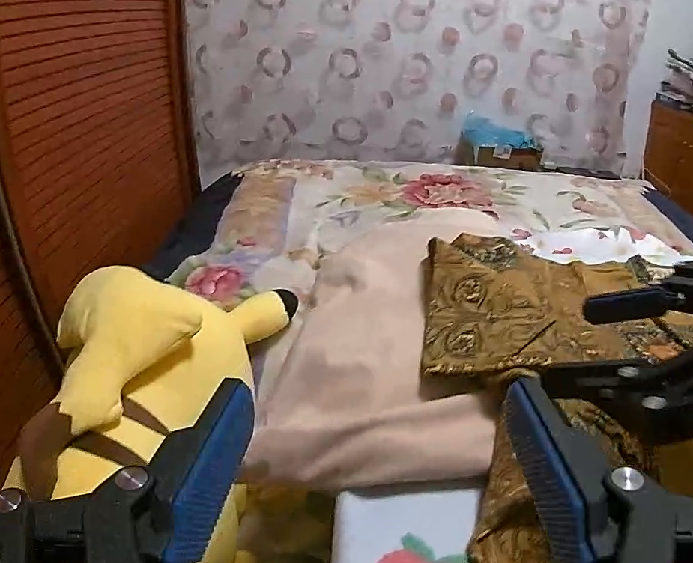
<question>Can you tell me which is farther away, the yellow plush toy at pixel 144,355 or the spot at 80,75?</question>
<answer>the spot at 80,75</answer>
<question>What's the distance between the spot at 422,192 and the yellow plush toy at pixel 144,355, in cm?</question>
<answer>101.5 cm</answer>
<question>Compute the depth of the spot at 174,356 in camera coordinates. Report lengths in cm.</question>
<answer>44.5 cm</answer>
